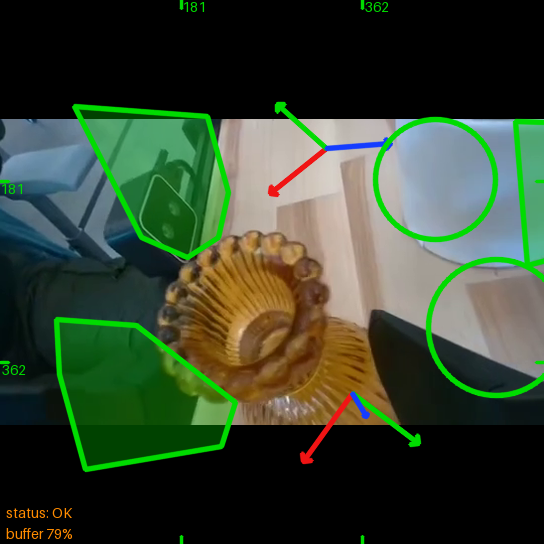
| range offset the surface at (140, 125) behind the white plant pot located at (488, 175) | 224.4cm |
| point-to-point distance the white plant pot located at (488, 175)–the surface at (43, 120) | 427.1cm |
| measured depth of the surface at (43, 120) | 322.9cm |
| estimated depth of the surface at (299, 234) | 18.6cm |
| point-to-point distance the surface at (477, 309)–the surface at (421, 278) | 2.5cm |
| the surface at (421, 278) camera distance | 14.9cm |
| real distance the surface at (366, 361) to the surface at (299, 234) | 9.2cm |
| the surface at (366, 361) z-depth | 11.1cm |
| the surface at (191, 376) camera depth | 6.7cm |
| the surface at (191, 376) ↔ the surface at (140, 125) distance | 271.6cm |
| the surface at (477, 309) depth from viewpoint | 13.4cm |
